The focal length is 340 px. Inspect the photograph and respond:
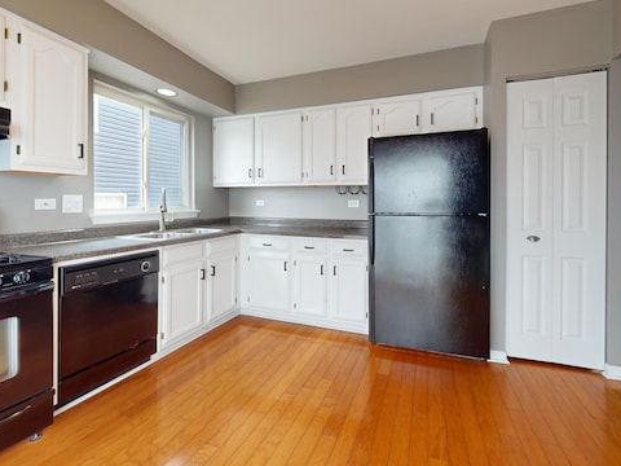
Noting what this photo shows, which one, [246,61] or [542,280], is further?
[246,61]

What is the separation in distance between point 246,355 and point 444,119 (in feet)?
8.71

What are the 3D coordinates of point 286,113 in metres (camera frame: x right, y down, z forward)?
(-0.25, -1.28, 3.66)

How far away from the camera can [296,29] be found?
2.71 metres

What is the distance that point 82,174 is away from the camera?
232 centimetres

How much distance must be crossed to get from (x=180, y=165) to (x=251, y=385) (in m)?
2.52

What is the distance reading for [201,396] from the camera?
215 centimetres

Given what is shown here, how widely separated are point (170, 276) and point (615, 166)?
3.32 metres

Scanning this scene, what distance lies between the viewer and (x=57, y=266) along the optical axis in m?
1.93

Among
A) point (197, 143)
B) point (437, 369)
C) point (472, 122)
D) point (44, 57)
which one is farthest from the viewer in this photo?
point (197, 143)

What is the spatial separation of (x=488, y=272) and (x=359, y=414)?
1.42 meters

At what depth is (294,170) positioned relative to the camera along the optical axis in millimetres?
3640

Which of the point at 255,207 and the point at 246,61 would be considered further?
the point at 255,207

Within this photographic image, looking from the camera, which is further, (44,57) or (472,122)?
(472,122)

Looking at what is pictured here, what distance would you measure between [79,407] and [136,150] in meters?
2.12

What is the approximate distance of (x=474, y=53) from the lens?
2.91m

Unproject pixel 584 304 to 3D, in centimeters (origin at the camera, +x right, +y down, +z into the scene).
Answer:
(198, 52, 237)

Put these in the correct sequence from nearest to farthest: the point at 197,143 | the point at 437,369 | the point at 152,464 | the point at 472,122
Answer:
the point at 152,464
the point at 437,369
the point at 472,122
the point at 197,143

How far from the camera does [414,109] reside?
3.13m

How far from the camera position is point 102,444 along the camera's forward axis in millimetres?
1732

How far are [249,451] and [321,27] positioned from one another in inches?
114

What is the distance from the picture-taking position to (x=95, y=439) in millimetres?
1771

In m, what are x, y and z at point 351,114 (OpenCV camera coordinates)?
(0.41, -1.18, 3.38)
